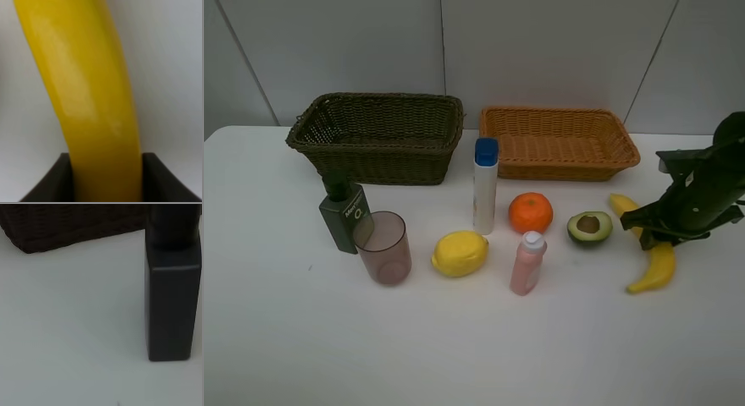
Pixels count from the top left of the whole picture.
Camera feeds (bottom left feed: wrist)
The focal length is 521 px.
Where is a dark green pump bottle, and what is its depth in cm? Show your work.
Position in the image: (174, 288)
Opposite edges: (147, 261), (201, 261)
Size in the image = 201 - 147 = 54 px
True size: about 3.5 cm
Distance = focal length * true size / size in the image = 521 * 3.5 / 54 = 33.8 cm
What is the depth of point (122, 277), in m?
0.485
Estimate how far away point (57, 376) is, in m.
0.429
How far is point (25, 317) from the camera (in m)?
0.469
